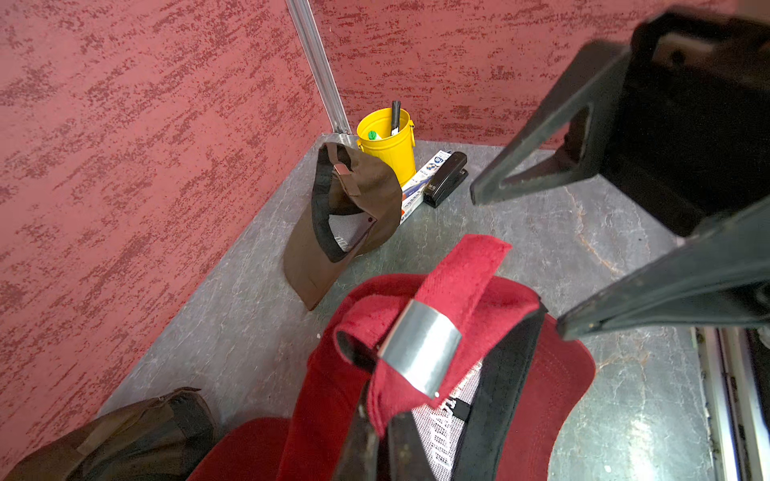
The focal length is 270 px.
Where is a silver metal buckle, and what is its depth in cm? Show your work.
Pixel: (418, 349)
Endpoints: (405, 378), (442, 314)
Span in pixels = √((442 - 405)² + (378 - 314)²) = 74 px
Physical span ≈ 2.0 cm
Depth = focal length · physical span / span in pixels = 270 · 2.0 / 74 = 7.3 cm
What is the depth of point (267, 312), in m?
0.44
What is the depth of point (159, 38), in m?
0.39
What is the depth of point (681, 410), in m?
0.27
